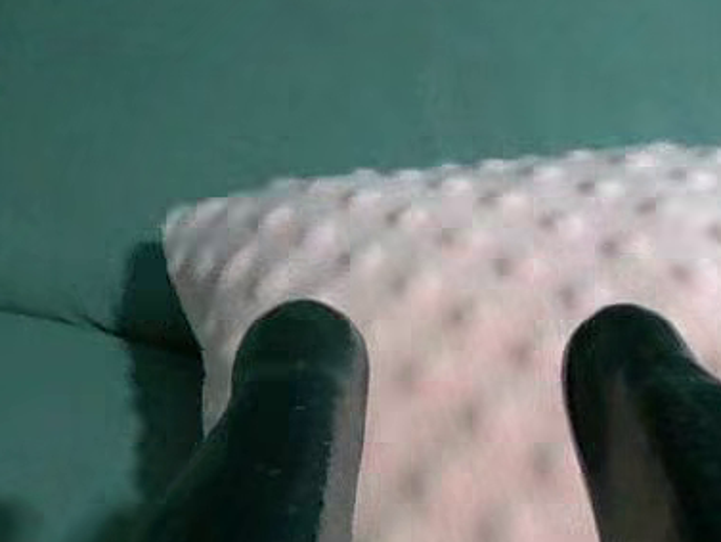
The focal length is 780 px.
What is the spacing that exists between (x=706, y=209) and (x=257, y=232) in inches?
5.77

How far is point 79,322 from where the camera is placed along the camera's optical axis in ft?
0.960

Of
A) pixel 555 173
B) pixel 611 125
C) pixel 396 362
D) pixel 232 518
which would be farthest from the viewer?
pixel 611 125

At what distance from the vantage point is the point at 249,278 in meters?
0.253

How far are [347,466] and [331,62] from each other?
294 mm

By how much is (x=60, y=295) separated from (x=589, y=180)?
0.196m

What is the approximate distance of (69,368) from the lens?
283 millimetres

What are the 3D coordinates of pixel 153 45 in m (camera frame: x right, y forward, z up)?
(-0.091, 0.355, 0.100)

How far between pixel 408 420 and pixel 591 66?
0.741 ft

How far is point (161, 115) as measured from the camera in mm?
333

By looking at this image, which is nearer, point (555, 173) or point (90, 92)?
point (555, 173)

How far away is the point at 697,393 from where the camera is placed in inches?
2.99

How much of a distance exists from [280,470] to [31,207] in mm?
278

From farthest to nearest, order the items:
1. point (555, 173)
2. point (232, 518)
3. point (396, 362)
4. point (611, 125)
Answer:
point (611, 125), point (555, 173), point (396, 362), point (232, 518)

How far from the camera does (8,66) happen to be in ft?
1.154

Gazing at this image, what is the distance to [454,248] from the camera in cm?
22.8

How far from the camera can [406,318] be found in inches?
8.23

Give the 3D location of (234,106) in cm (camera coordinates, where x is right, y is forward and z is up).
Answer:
(-5.2, 33.4, 6.9)

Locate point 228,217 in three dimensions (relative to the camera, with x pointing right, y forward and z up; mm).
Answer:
(-47, 283, 19)

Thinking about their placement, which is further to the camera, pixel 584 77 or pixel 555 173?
pixel 584 77

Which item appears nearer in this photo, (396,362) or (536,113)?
(396,362)

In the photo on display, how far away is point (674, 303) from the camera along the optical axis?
0.670ft

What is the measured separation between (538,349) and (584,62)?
198 millimetres
